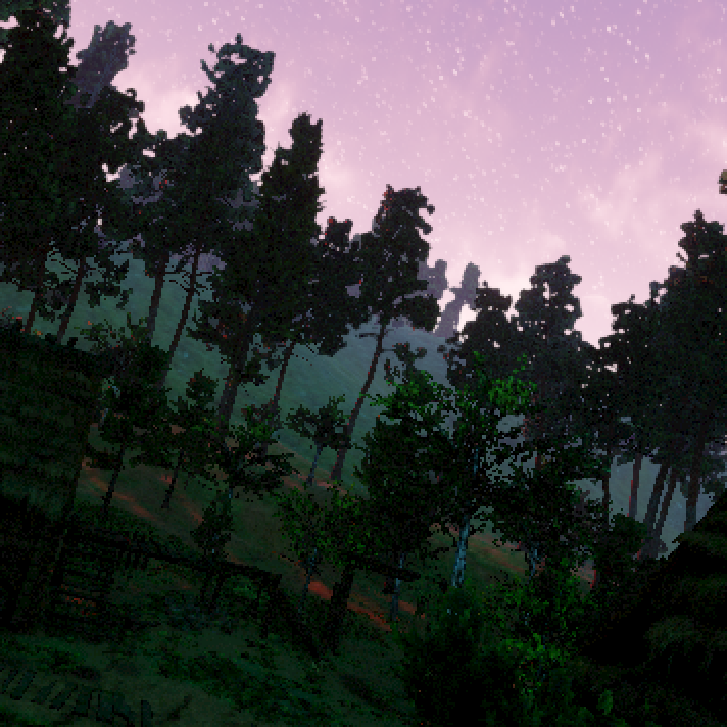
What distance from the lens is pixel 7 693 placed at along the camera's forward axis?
14483 mm

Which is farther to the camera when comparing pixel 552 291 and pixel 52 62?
pixel 552 291

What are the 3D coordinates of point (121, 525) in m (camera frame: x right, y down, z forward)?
(-11.84, 7.64, 32.02)

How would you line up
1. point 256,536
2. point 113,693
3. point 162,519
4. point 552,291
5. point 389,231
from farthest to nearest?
point 552,291, point 389,231, point 256,536, point 162,519, point 113,693

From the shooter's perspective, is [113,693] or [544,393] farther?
[544,393]

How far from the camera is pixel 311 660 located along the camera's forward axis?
24.7 metres

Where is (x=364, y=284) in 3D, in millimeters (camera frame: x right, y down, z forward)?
(-175, -8256, 66145)

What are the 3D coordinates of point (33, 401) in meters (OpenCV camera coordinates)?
(-10.61, 1.18, 20.20)

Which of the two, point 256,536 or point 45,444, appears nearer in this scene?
point 45,444

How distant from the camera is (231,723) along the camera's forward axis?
16.8 meters

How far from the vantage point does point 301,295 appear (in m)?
62.0

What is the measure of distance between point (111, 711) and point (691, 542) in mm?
12921

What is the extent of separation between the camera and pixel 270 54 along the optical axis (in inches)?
2664

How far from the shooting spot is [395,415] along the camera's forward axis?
124 feet

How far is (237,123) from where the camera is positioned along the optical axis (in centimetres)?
6059

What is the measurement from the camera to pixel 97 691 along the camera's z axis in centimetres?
1624

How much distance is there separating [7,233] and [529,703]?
49.9m

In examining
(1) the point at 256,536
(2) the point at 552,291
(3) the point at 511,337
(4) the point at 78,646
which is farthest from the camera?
(2) the point at 552,291

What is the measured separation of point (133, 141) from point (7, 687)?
167 feet

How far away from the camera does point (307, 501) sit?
27675mm

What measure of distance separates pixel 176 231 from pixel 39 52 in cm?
1874

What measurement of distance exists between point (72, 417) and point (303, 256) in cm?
3950

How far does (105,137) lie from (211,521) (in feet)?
119
